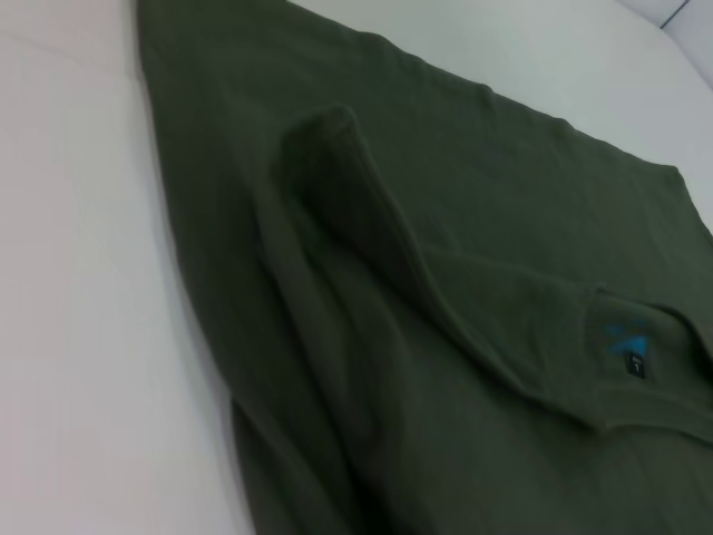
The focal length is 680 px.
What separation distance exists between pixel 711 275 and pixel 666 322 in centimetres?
15.9

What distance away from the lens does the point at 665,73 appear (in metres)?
0.898

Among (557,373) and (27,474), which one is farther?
(557,373)

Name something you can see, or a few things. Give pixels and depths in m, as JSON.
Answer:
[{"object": "shirt", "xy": [446, 280], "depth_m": 0.333}]

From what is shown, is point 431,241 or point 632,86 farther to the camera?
point 632,86

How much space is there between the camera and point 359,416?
24.0cm

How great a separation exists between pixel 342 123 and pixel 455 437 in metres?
0.130

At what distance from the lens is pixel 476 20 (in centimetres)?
61.5

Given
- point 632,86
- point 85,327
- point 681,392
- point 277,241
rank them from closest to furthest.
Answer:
1. point 85,327
2. point 277,241
3. point 681,392
4. point 632,86

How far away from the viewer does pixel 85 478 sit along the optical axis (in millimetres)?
189

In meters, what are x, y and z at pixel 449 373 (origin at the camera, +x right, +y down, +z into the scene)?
(0.043, 0.044, 0.291)

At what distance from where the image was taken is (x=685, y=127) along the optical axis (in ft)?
2.573

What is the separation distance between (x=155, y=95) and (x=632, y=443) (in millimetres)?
279

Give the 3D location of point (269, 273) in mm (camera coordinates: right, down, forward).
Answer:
(-32, 1, 269)

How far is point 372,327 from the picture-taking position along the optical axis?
0.899 feet

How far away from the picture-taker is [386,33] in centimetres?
48.5

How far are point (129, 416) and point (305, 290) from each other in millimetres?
84

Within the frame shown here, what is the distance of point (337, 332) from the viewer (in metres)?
0.263
